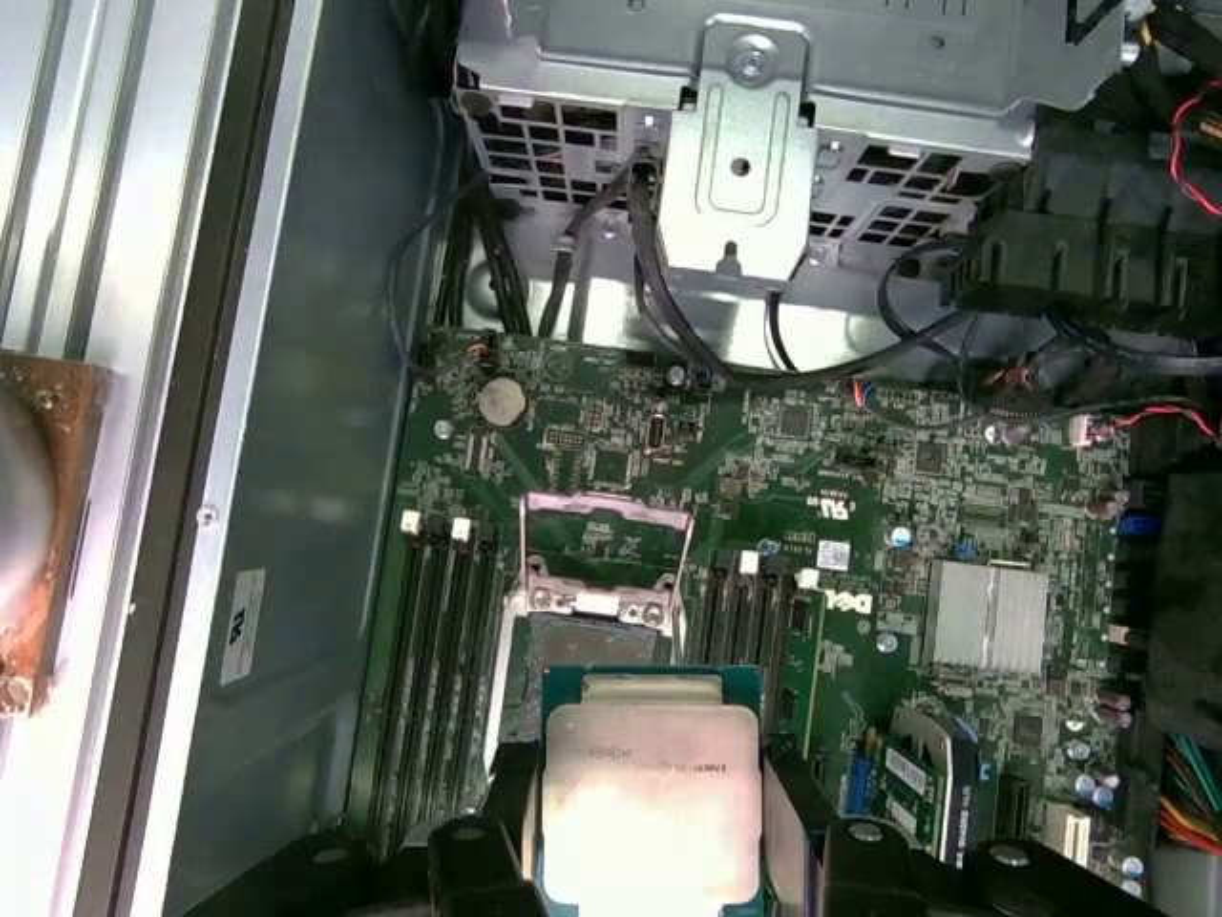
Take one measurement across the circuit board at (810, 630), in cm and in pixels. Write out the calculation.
Physical span ≈ 30.1 cm
Endpoints: (378, 583), (1103, 663)
Span in the image = √((1103 − 378)² + (663 − 583)²) = 729 px
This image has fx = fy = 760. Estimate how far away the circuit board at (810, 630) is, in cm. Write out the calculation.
Distance = focal length × physical span ÷ span in the image = 760 × 30.1 ÷ 729 = 31.4 cm
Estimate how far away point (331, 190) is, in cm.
21.0
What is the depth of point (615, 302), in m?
0.339
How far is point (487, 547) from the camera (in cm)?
30.6
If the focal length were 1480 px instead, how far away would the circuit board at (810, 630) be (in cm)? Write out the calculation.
Distance = focal length × physical span ÷ span in the image = 1480 × 30.1 ÷ 729 = 61.1 cm
